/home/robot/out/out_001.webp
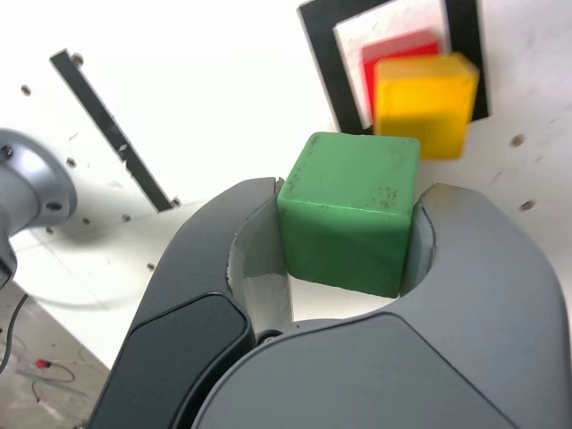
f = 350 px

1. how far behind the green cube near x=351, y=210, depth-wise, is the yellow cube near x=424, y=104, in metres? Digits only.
0.055
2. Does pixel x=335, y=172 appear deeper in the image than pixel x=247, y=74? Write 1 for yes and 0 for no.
0
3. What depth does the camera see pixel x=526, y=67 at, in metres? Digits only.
0.209
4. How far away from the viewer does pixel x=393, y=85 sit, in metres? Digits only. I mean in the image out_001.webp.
0.151
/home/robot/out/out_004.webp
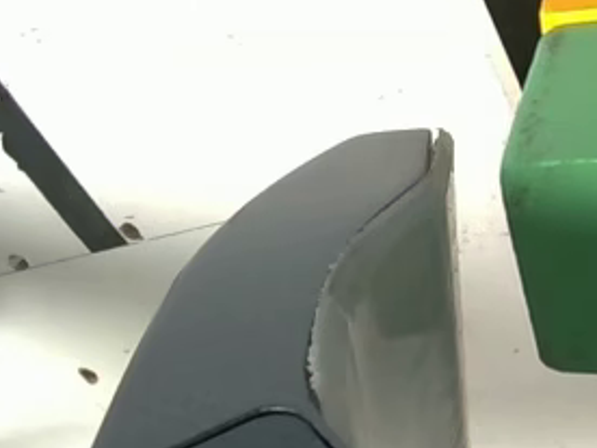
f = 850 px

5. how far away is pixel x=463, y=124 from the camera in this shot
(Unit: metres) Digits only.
0.247
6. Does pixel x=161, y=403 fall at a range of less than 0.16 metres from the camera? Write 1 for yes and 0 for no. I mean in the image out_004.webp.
1
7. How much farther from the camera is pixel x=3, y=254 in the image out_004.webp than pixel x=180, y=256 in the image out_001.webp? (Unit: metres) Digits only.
0.284
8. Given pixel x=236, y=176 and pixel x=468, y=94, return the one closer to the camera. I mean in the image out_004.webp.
pixel x=468, y=94
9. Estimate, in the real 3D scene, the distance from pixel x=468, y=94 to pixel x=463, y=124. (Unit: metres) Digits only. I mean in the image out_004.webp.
0.010
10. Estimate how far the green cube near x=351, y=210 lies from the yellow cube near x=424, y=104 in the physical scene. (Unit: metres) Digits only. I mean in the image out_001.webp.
0.084
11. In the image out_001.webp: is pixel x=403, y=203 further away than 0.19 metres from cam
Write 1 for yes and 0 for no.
0
